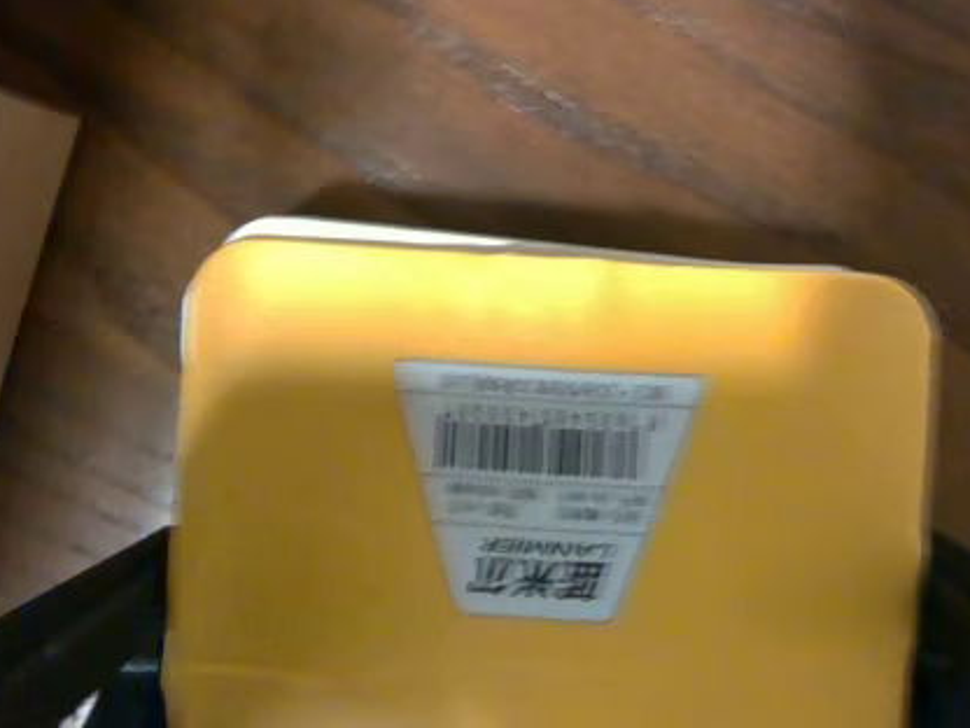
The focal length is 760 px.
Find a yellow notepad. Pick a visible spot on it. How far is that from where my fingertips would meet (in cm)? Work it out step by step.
Where the fingertips would meet: pixel (534, 583), depth ≈ 9.5 cm
Yellow notepad: pixel (556, 458), depth ≈ 7.8 cm
Forward = object depth - fingertip depth = 7.8 - 9.5 = -1.7 cm
Right of the fingertips ≈ 0.2 cm
Down from the fingertips ≈ -1.9 cm
Straight-line distance = √(forward² + right² + down²) = √((-1.7)² + 0.2² + (-1.9)²) = 2.6 cm
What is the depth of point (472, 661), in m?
0.078
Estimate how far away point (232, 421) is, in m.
0.078
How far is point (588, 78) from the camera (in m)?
0.094
